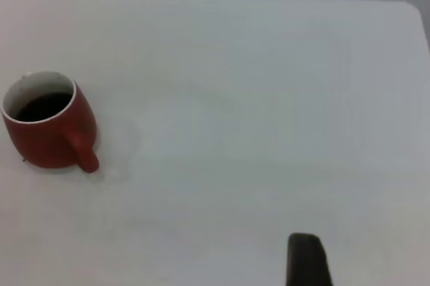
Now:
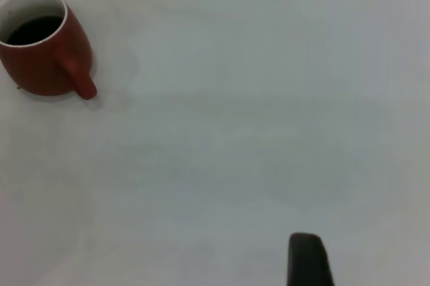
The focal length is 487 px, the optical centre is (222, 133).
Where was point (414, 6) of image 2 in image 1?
[404, 81]
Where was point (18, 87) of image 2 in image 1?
[24, 160]
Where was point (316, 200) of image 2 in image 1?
hidden
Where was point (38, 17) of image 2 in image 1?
[48, 95]
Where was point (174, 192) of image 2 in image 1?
[175, 264]
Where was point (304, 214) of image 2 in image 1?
out of view
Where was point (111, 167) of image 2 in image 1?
[112, 238]
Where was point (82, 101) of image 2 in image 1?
[85, 174]
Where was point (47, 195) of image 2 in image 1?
[48, 268]
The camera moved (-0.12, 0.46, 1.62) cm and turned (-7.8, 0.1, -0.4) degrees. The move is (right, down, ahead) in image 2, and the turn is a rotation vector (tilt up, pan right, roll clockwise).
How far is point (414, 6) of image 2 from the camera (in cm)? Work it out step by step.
In image 1: (404, 81)
Lens distortion: small
Corrected for the turn = (404, 81) rotated by (7.8, -0.1, 0.4) degrees = (408, 14)
Disparity in y = 14 - 6 = 8 px, too small to triangulate
Estimated depth ≈ 62.3 cm
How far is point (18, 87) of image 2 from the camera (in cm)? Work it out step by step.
In image 1: (24, 160)
Lens distortion: small
Corrected for the turn = (24, 160) rotated by (7.8, -0.1, 0.4) degrees = (23, 92)
Disparity in x = 23 - 18 = 5 px, too small to triangulate
Estimated depth ≈ 55.8 cm
